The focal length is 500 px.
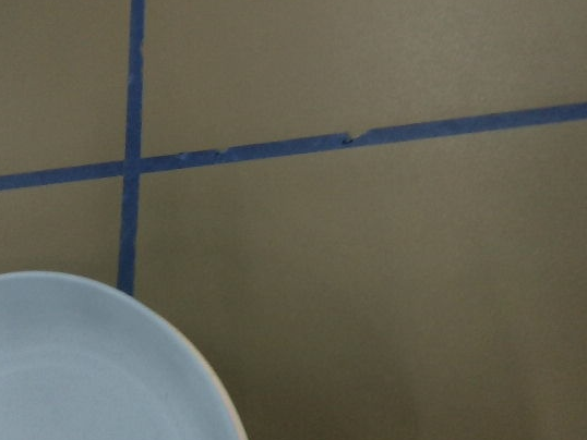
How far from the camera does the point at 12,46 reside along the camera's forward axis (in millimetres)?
336

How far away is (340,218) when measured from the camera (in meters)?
0.269

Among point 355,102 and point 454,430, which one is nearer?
point 454,430

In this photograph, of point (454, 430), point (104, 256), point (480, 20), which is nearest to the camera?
point (454, 430)

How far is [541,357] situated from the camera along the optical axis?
0.236 meters

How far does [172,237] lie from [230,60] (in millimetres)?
117

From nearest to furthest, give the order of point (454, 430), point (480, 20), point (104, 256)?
point (454, 430), point (104, 256), point (480, 20)

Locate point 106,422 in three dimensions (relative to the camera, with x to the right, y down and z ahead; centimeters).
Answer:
(-9.0, 9.8, 23.9)

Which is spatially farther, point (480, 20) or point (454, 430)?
point (480, 20)

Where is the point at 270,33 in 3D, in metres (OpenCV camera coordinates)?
(-0.015, -0.116, 0.314)

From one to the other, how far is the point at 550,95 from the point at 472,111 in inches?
1.63

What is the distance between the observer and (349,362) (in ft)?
0.804

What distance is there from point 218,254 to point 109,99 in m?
0.127

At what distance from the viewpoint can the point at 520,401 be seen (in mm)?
231

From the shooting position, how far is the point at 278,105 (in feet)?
0.972

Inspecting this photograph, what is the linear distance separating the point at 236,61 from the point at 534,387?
9.41 inches

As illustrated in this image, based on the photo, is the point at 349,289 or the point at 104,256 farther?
the point at 104,256

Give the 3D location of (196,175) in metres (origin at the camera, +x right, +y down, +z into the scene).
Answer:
(-0.055, -0.025, 0.287)

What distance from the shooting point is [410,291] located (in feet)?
0.829

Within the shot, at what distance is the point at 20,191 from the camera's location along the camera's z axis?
0.976 ft

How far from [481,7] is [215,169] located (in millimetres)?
183

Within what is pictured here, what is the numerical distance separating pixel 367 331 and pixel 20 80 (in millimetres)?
272

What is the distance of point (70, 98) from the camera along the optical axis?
316mm
